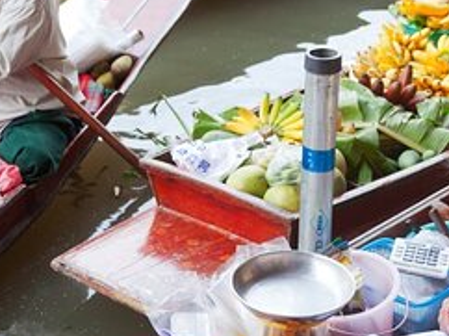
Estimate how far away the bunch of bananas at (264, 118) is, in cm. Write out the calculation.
Endpoints: (224, 121), (303, 121)
Real size ≈ 33.9 cm
Size in pixels = 303 − 224 = 79 px
Focal length ≈ 1080 px
Distance from the camera = focal length × real size ÷ size in pixels = 1080 × 33.9 ÷ 79 = 463.4 cm
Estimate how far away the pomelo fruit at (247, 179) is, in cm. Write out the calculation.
Endpoints: (225, 182), (268, 182)
Real size ≈ 16.5 cm
Size in pixels = 268 − 225 = 43 px
Distance from the camera = focal length × real size ÷ size in pixels = 1080 × 16.5 ÷ 43 = 414.4 cm
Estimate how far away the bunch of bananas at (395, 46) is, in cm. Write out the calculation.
Endpoints: (354, 75), (427, 32)
Real size ≈ 40.2 cm
Size in pixels = √((427 − 354)² + (75 − 32)²) = 85 px
Distance from the camera = focal length × real size ÷ size in pixels = 1080 × 40.2 ÷ 85 = 510.8 cm
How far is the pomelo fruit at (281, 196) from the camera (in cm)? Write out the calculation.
Endpoints: (262, 198), (299, 198)
Real size ≈ 13.7 cm
Size in pixels = 299 − 262 = 37 px
Distance from the camera = focal length × real size ÷ size in pixels = 1080 × 13.7 ÷ 37 = 399.9 cm
